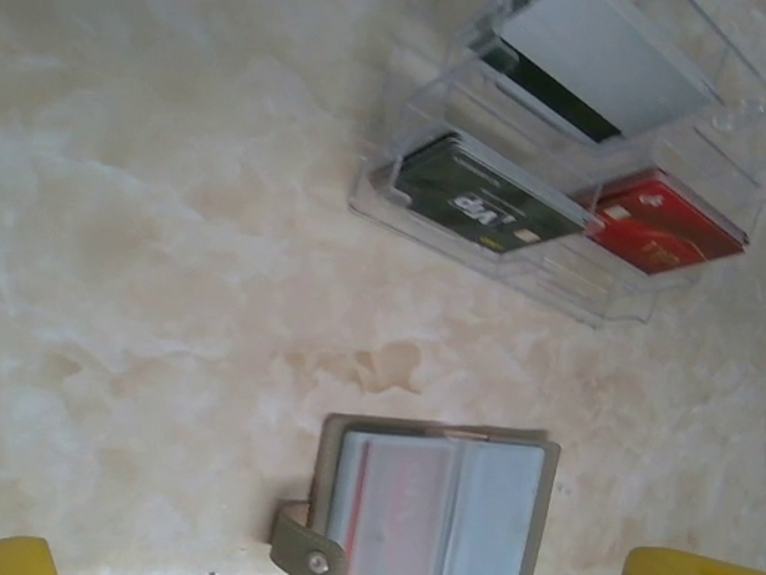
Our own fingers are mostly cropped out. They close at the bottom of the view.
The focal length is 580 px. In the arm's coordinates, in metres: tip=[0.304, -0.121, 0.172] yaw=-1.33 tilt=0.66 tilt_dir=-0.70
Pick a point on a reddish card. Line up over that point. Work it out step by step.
Reddish card: at (380, 518)
Going straight down, the gripper lands at: (123, 415)
Offset right in the image ≈ 0.118 m
Offset up in the image ≈ -0.060 m
Image right, in the arm's axes = (cos(yaw), sin(yaw)) = (cos(-1.33), sin(-1.33)) = (0.238, -0.971)
Image up, in the arm's axes = (-sin(yaw), cos(yaw)) = (0.971, 0.238)
Move = offset right × image right + offset up × image up = 0.118 × (0.238, -0.971) + (-0.060) × (0.971, 0.238) = (-0.030, -0.129) m
Target = tip + move = (0.304, -0.121) + (-0.030, -0.129) = (0.274, -0.250) m
Length of the move = √((-0.030)² + (-0.129)²) = 0.132 m
Lined up already (within 0.02 m)? 0.132 ≥ 0.02, so no
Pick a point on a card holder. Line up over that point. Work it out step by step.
Card holder: at (423, 525)
Going straight down, the gripper lands at: (123, 415)
Offset right in the image ≈ 0.145 m
Offset up in the image ≈ -0.069 m
Image right, in the arm's axes = (cos(yaw), sin(yaw)) = (cos(-1.33), sin(-1.33)) = (0.238, -0.971)
Image up, in the arm's axes = (-sin(yaw), cos(yaw)) = (0.971, 0.238)
Move = offset right × image right + offset up × image up = 0.145 × (0.238, -0.971) + (-0.069) × (0.971, 0.238) = (-0.032, -0.157) m
Target = tip + move = (0.304, -0.121) + (-0.032, -0.157) = (0.272, -0.278) m
Length of the move = √((-0.032)² + (-0.157)²) = 0.160 m
Lined up already (within 0.02 m)? 0.160 ≥ 0.02, so no
